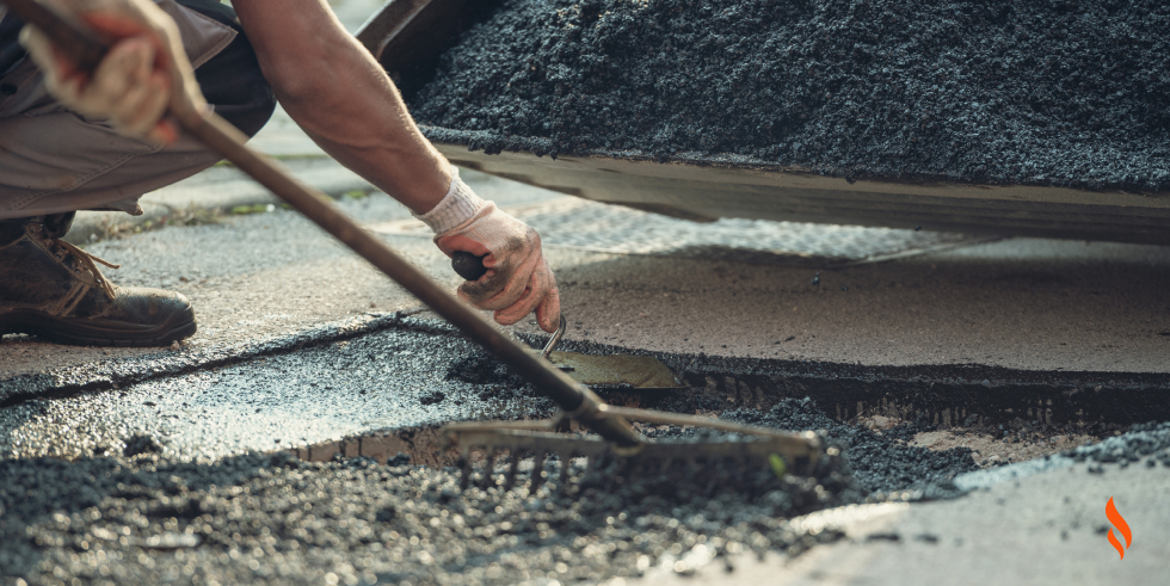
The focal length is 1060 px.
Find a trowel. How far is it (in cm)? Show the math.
Pixel: (587, 363)
Edge pixels: (451, 267), (685, 387)
Apparent size = √((685 - 451)² + (387 - 267)²) = 263 px
Actual size ≈ 28.4 cm
Distance = focal length × actual size / apparent size = 1060 × 28.4 / 263 = 114.5 cm
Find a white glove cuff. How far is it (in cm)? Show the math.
Pixel: (453, 207)
Edge pixels: (431, 228), (470, 189)
Apparent size = √((470 - 431)² + (228 - 189)²) = 55 px
Actual size ≈ 5.8 cm
Distance = focal length × actual size / apparent size = 1060 × 5.8 / 55 = 111.8 cm
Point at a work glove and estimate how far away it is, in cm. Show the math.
Pixel: (500, 257)
Edge pixels: (447, 192), (555, 329)
Apparent size = √((555 - 447)² + (329 - 192)²) = 174 px
Actual size ≈ 18.4 cm
Distance = focal length × actual size / apparent size = 1060 × 18.4 / 174 = 112.1 cm
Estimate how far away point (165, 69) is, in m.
0.76
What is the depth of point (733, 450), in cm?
82.7
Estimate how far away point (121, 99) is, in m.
0.73
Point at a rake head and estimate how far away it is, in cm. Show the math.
Pixel: (638, 460)
Edge pixels: (448, 442), (835, 456)
Apparent size = √((835 - 448)² + (456 - 442)²) = 387 px
Actual size ≈ 30.9 cm
Distance = focal length × actual size / apparent size = 1060 × 30.9 / 387 = 84.6 cm
